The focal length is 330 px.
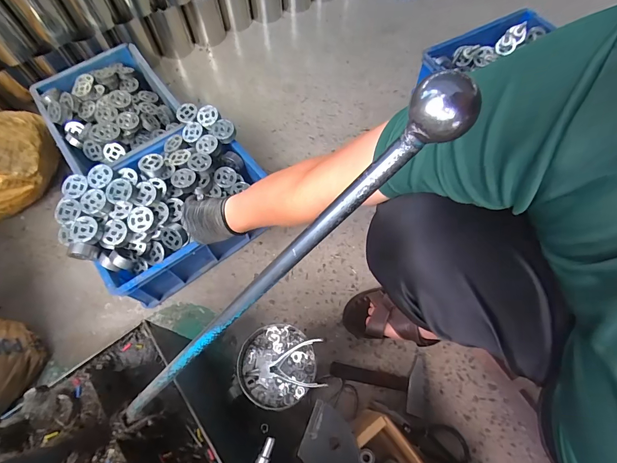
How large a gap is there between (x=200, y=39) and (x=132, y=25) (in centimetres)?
24.1

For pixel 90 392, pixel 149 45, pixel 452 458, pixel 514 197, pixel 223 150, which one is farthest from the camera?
pixel 149 45

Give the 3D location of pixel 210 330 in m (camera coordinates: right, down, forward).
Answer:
(-0.073, 0.073, 0.246)

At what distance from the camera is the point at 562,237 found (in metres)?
0.229

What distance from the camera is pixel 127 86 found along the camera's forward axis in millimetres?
951

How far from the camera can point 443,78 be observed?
137mm

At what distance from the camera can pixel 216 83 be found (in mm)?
1157

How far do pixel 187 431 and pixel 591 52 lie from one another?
22.14 inches

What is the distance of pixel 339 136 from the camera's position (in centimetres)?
101.1

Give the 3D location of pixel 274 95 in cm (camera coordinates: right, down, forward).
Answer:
(-11.9, -46.6, 114.2)

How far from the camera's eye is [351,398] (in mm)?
699

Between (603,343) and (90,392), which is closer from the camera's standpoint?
(603,343)

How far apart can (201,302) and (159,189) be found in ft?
0.909

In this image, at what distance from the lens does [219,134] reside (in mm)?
781

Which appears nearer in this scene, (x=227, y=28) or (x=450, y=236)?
(x=450, y=236)

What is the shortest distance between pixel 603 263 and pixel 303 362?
44.4cm

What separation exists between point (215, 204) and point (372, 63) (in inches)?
33.38

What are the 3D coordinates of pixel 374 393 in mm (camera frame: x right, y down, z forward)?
(139, 340, 696)

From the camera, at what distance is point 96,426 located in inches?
14.67

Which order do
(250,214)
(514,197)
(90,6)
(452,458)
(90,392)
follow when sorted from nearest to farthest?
(514,197), (90,392), (250,214), (452,458), (90,6)

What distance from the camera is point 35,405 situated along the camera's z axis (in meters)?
0.378

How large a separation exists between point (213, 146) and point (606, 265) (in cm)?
72.7

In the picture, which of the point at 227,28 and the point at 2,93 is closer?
the point at 2,93
